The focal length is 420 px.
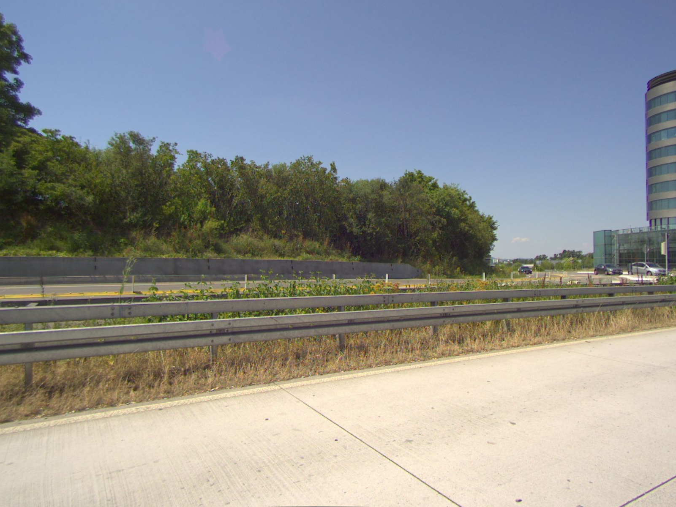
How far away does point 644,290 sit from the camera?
1103cm

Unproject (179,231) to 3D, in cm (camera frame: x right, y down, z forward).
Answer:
(-825, -110, 2127)

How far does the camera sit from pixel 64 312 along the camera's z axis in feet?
14.5

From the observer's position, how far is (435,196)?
38.8 m

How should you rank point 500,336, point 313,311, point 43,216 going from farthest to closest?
point 43,216, point 500,336, point 313,311

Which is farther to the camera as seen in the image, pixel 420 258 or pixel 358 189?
pixel 420 258

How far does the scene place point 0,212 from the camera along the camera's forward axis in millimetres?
17786

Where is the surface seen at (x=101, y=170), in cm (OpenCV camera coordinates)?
(-1199, -405, 2062)

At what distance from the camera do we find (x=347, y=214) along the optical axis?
29458 mm

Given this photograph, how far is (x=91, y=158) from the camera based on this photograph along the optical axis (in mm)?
18890

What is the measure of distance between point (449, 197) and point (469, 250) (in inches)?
595

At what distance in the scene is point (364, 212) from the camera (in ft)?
95.0

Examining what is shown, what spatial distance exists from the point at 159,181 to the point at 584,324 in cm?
2100

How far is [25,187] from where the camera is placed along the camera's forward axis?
19720mm

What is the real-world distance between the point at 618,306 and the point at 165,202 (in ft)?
65.1

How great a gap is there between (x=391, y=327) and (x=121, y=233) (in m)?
17.8

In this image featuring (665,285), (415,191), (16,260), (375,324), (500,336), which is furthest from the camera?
(415,191)

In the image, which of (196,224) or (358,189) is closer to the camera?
(196,224)

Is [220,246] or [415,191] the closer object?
[220,246]

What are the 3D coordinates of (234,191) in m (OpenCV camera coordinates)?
(-6.72, -3.85, 26.73)

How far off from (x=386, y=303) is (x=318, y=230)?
69.9 ft

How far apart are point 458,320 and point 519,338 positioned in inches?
43.1

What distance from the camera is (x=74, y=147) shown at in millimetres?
21317
